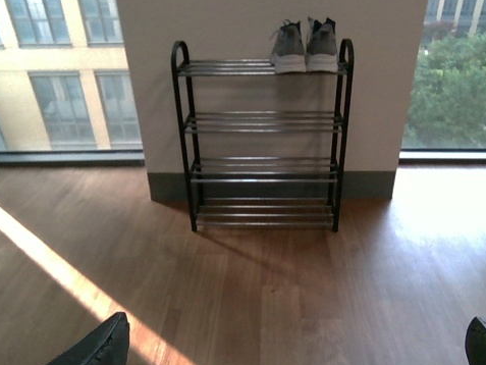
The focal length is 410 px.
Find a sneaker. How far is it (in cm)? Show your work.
Pixel: (286, 57)
Endpoints: (285, 22), (288, 71)
Size in the image = sqrt((288 - 285)^2 + (71 - 22)^2) = 49 px
Actual size ≈ 14.5 cm
Depth = focal length * actual size / size in the image = 410 * 14.5 / 49 = 121.3 cm
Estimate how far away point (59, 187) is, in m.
1.699
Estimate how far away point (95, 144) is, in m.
1.899
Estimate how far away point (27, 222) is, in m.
1.435
